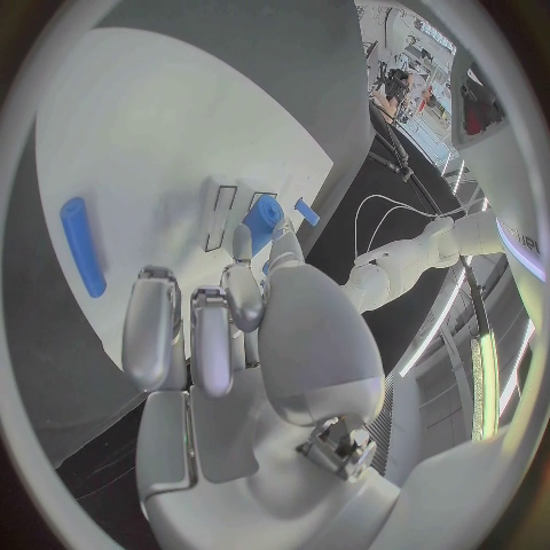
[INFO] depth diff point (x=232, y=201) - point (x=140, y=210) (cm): 4.6
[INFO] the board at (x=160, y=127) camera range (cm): 5.4
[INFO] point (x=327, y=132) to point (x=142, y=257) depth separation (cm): 8.9
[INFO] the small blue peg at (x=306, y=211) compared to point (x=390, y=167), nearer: small blue peg at (x=306, y=211)
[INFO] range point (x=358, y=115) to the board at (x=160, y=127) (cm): 34.9
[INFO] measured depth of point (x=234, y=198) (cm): 11.8
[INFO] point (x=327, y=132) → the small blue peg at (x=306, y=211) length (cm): 10.3
